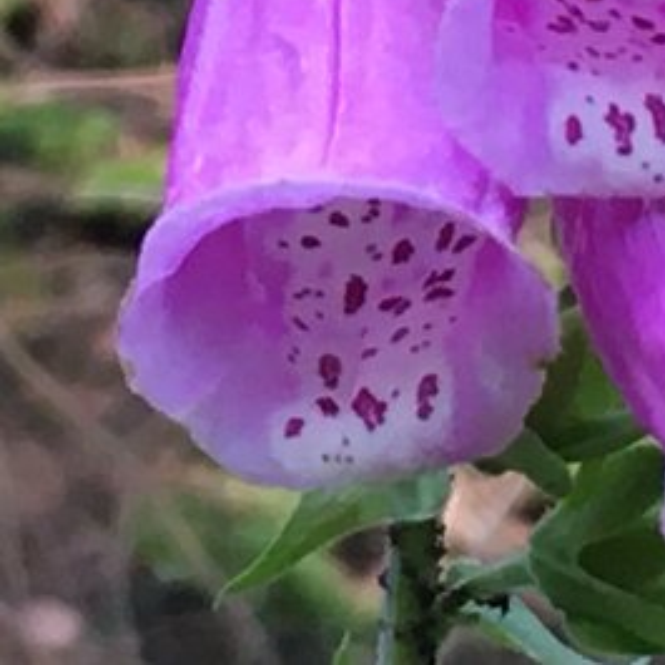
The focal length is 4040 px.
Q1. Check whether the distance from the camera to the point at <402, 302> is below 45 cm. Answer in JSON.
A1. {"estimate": true}

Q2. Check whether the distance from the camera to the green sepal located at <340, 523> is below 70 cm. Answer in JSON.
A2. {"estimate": true}

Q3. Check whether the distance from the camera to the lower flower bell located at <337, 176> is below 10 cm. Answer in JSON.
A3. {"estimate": false}

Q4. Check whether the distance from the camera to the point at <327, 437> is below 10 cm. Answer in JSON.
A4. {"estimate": false}

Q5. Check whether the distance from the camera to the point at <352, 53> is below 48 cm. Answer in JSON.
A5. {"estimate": true}

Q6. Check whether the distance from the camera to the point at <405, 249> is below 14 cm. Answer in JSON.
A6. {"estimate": false}

